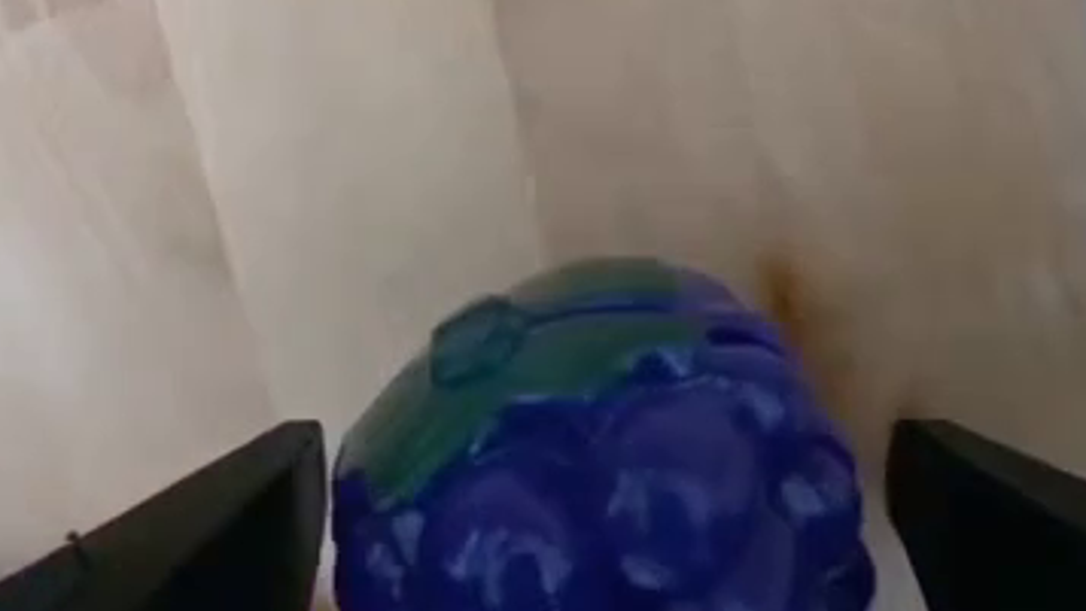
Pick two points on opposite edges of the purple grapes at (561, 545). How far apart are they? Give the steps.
Physical size ~ 4.6 cm
Endpoints: (336, 545), (865, 545)
Size in pixels = 865 - 336 = 529 px
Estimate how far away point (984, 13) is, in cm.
9.4
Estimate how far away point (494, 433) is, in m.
0.082
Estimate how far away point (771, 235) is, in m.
0.107
